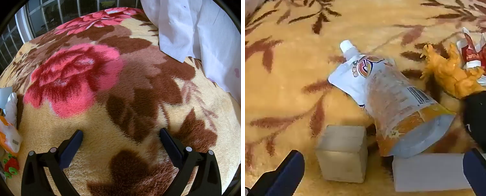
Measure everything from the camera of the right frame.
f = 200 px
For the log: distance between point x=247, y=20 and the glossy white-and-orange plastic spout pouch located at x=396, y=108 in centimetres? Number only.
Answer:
40.1
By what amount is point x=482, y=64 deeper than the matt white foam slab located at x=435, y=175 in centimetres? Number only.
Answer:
7.8
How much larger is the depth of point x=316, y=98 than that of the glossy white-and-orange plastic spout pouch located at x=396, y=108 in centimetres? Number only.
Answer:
7.7
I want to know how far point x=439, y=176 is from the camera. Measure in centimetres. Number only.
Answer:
13.6
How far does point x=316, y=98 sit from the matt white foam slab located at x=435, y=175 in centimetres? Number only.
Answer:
15.1
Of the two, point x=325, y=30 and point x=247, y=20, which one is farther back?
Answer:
point x=247, y=20
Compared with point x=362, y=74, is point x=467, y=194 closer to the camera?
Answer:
Yep
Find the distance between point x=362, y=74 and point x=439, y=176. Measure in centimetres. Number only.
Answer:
12.1
